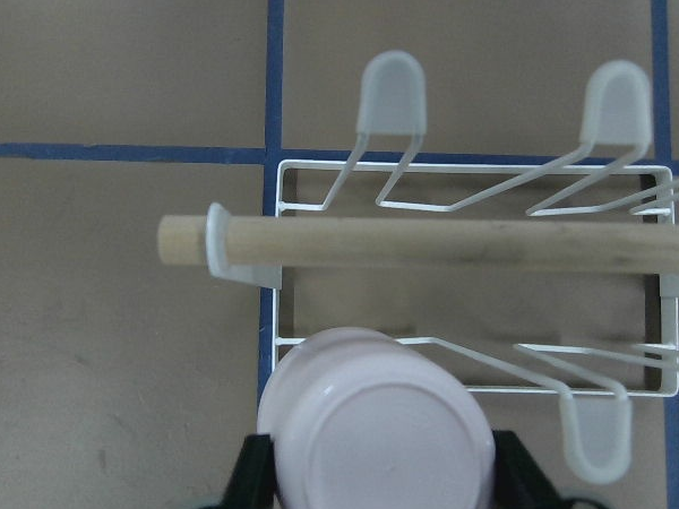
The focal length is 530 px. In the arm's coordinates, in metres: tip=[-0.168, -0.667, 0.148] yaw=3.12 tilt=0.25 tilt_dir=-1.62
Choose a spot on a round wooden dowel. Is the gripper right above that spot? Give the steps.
Round wooden dowel: pixel (429, 241)
Where the gripper would land: (378, 458)
Error right in the image ~ 0.013 m
Error up in the image ~ 0.060 m
Image right, in the arm's axes = (cos(yaw), sin(yaw)) = (cos(3.12), sin(3.12)) = (-1.000, 0.022)
Image up, in the arm's axes = (-sin(yaw), cos(yaw)) = (-0.022, -1.000)
Move = error right * image right + error up * image up = 0.013 * (-1.000, 0.022) + 0.060 * (-0.022, -1.000) = (-0.014, -0.060) m
Goal = tip + move = (-0.168, -0.667) + (-0.014, -0.060) = (-0.182, -0.727) m
Length of the move = sqrt((-0.014)**2 + (-0.060)**2) = 0.062 m
Lined up (within 0.02 m)? 0.062 >= 0.02, so no
